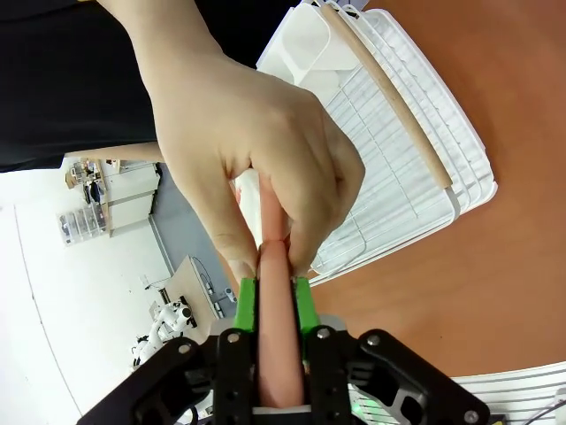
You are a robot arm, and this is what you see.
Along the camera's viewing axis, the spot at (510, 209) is 13.1 in out.
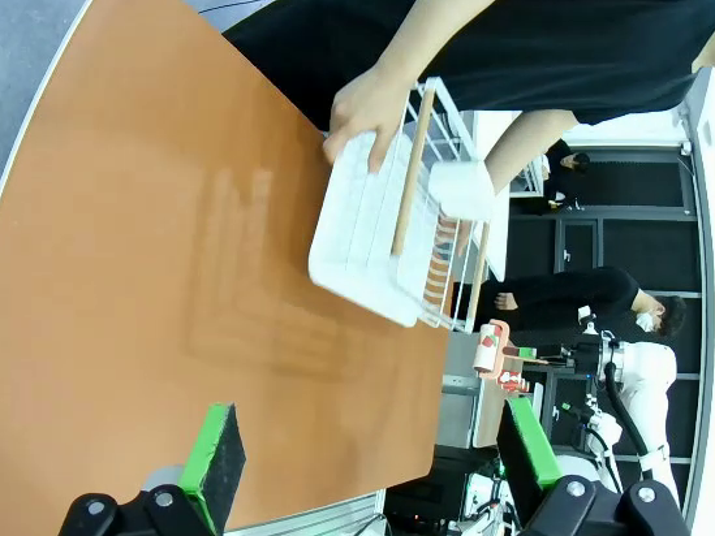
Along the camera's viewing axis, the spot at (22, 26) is 37.0 in out.
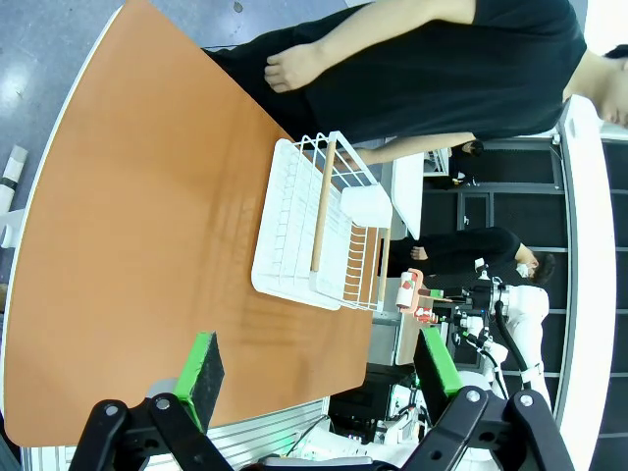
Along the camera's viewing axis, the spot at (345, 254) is 41.2 in out.
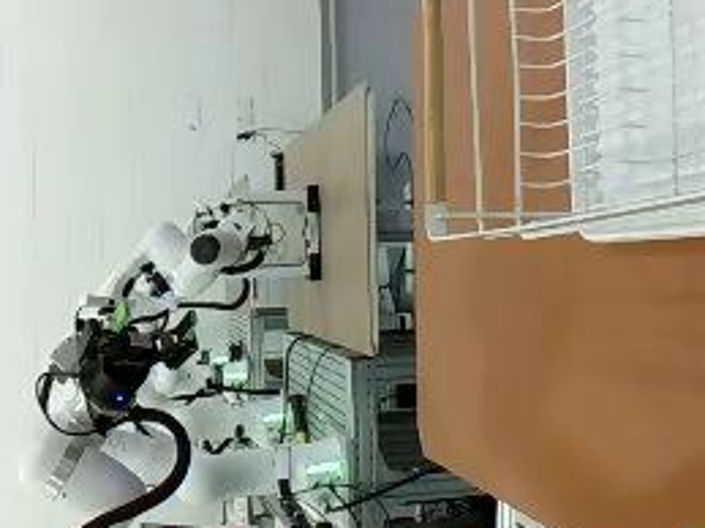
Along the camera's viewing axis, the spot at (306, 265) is 108.1 in out.
